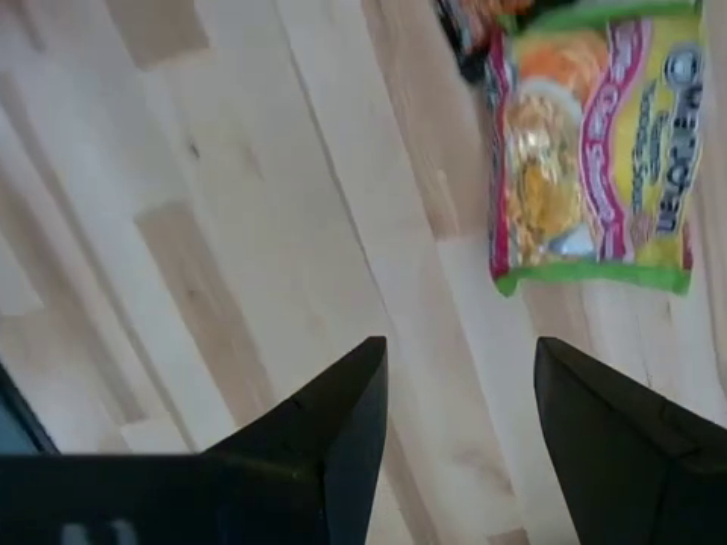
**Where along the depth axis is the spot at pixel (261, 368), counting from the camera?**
Its depth is about 349 mm.

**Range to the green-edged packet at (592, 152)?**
Estimated at 241 mm.

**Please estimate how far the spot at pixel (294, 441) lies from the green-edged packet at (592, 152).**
It's about 235 mm.

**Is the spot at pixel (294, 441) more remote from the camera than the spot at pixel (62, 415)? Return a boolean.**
False

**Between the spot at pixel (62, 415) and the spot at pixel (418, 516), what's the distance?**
Around 277 mm.

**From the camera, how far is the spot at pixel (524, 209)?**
I'd say 252 mm.

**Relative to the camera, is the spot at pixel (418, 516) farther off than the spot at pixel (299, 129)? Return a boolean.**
True

